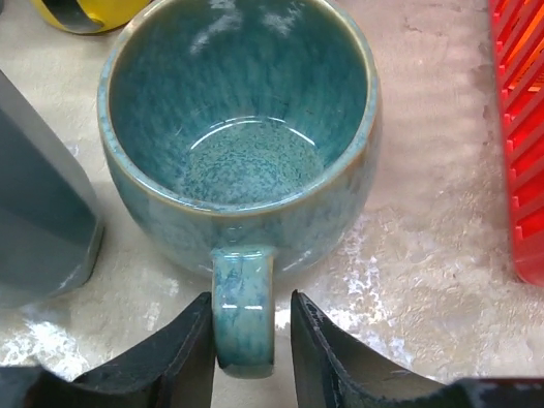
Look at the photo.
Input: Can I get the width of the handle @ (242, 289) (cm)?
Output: 1.8 cm
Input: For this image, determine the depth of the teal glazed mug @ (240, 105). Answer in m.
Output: 0.198 m
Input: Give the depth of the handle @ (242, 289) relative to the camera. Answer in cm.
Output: 12.5 cm
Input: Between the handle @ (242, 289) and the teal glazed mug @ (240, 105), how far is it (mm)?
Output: 110 mm
